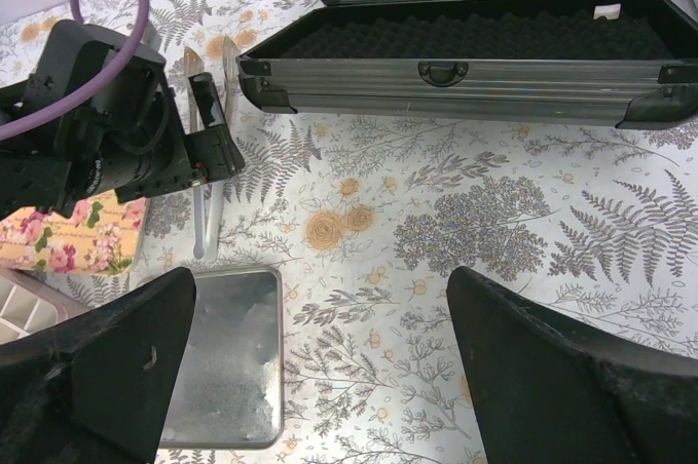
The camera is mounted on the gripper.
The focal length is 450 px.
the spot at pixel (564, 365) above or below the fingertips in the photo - below
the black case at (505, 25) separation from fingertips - 0.39 m
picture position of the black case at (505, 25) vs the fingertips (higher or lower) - higher
